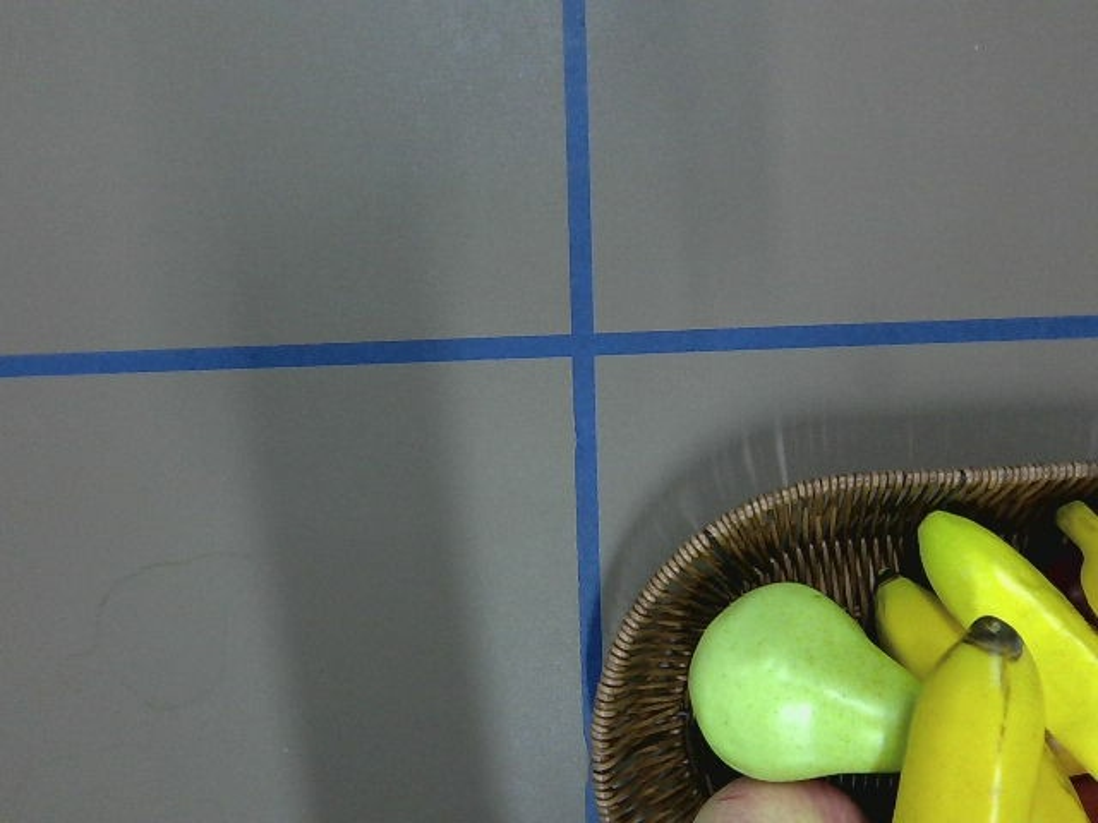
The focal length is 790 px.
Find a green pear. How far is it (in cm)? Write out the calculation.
Location: (798, 698)
Endpoints: (803, 585), (803, 777)
Size in pixels = 777 - 585 = 192 px
Physical size: about 7.0 cm
Distance from the camera = focal length * physical size / size in pixels = 790 * 7.0 / 192 = 28.8 cm
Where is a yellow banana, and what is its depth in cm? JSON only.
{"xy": [978, 720], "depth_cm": 24.1}
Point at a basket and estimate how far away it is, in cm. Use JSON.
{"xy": [829, 532], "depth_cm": 34.1}
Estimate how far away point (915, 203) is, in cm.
34.7
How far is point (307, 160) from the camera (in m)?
0.35
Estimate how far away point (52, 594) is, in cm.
36.7
